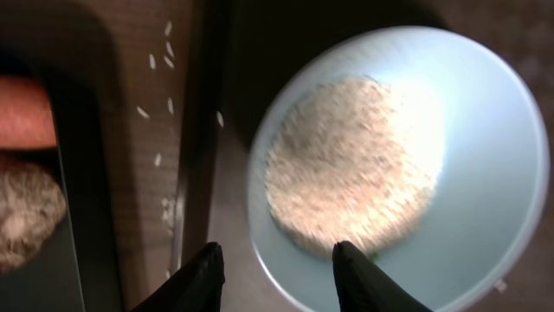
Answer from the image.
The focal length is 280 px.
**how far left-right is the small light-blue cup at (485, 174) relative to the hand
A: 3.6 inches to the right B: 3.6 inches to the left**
A: 3.6 inches to the right

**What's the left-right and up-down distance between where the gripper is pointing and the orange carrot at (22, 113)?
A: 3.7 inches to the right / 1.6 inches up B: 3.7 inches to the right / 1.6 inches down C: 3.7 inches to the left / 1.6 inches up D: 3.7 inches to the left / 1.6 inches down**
C: 3.7 inches to the left / 1.6 inches up

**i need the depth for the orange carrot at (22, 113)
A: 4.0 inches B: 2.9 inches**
A: 4.0 inches

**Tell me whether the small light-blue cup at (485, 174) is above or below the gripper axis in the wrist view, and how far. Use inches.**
0.4 inches up

